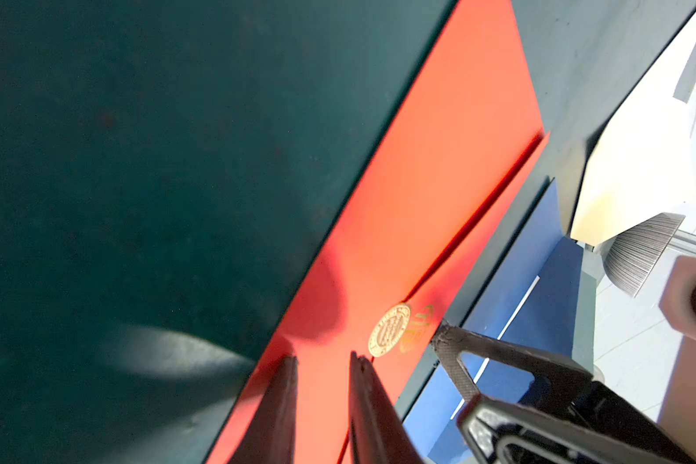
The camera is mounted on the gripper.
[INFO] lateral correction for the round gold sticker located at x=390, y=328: Right: 3 centimeters.
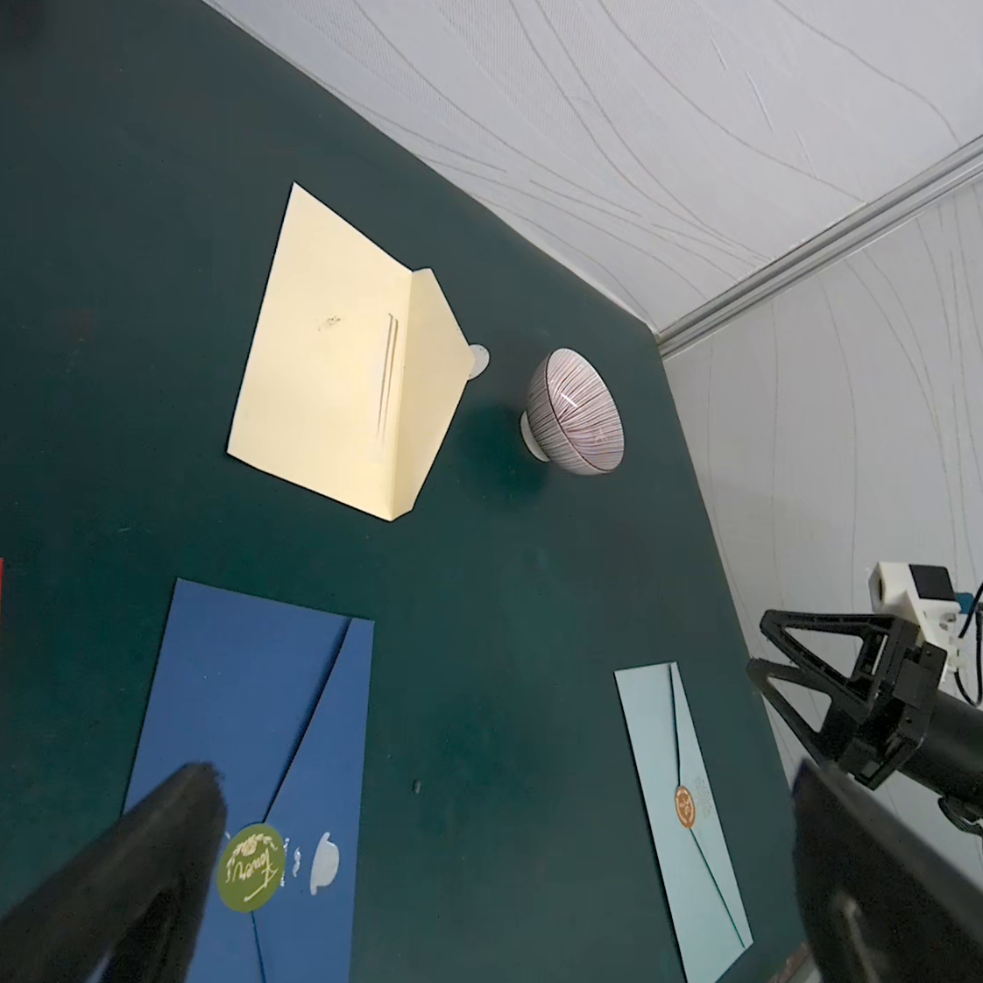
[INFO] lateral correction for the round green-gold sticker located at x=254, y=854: Left: 11 centimeters.
